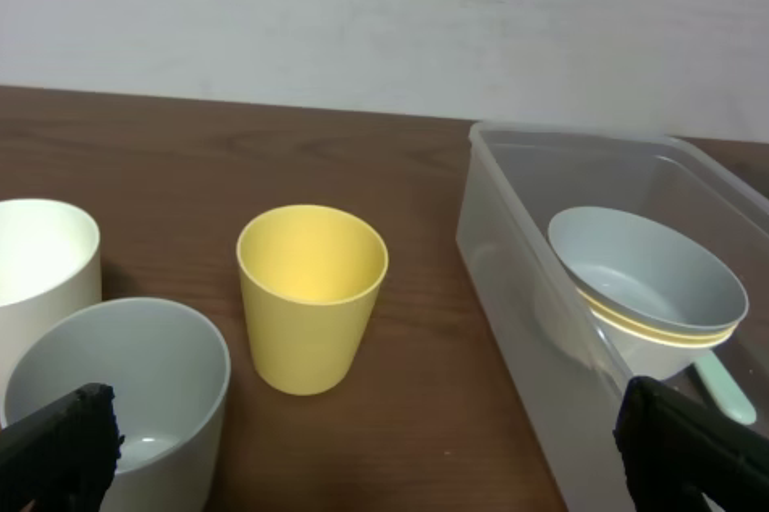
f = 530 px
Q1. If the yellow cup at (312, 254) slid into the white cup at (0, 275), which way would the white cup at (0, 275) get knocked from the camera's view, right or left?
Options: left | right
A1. left

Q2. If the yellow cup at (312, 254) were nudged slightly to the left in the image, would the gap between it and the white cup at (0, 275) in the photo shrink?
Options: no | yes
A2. yes

